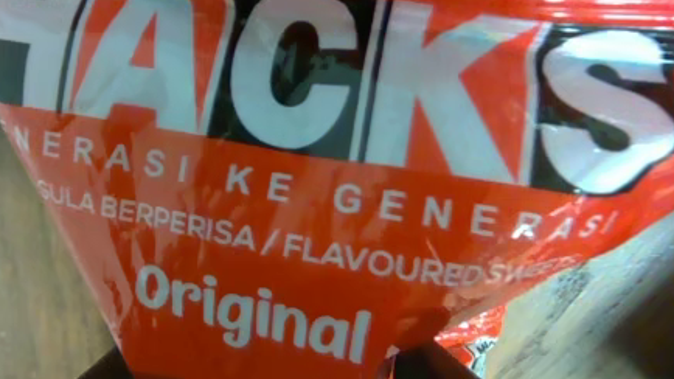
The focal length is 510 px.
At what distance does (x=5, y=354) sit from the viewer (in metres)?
0.148

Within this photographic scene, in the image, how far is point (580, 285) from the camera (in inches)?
4.70

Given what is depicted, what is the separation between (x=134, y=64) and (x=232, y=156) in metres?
0.017

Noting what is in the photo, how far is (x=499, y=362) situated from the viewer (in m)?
0.137

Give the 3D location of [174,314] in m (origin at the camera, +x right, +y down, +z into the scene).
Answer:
(-0.021, 0.016, 0.064)

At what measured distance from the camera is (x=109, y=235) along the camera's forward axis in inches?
2.50

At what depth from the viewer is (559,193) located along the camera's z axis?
0.201 feet

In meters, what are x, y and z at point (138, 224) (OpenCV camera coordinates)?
(-0.026, 0.005, 0.063)

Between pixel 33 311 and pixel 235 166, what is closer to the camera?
pixel 235 166

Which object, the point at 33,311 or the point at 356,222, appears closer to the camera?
the point at 356,222

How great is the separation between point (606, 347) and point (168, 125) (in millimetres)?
121

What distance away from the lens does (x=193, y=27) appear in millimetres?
61

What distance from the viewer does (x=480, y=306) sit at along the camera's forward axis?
0.213ft

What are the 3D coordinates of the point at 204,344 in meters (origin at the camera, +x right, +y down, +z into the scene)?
(-0.018, 0.020, 0.065)

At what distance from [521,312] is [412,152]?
0.081m

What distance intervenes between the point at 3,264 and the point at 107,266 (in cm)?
8.4

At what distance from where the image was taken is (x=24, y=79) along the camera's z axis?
0.202 ft

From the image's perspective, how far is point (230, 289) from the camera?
6.3cm
